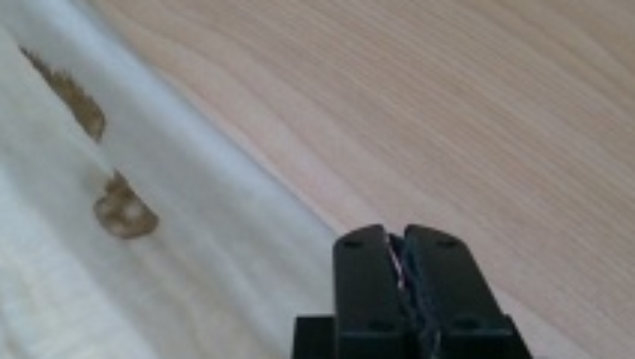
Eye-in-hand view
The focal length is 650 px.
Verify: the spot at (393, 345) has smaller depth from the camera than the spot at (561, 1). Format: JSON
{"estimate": true}
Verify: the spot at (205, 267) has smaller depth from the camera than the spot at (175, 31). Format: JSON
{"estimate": true}
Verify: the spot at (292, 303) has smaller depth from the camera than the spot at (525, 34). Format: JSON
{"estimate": true}
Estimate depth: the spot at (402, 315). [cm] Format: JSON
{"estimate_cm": 8.1}
